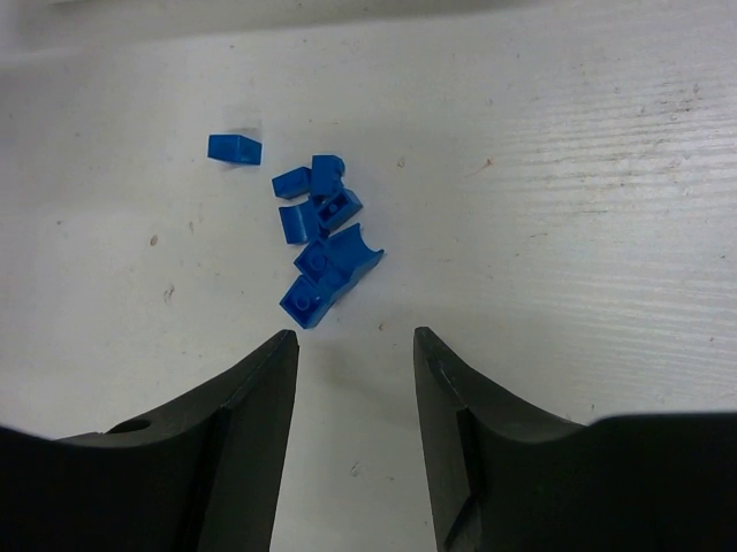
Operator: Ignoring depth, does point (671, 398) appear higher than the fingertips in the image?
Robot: No
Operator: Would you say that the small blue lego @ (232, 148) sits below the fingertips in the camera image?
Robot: No
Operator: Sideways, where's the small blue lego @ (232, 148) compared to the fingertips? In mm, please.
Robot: Left: 52mm
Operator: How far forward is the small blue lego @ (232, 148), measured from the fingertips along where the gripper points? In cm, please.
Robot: About 8.1cm
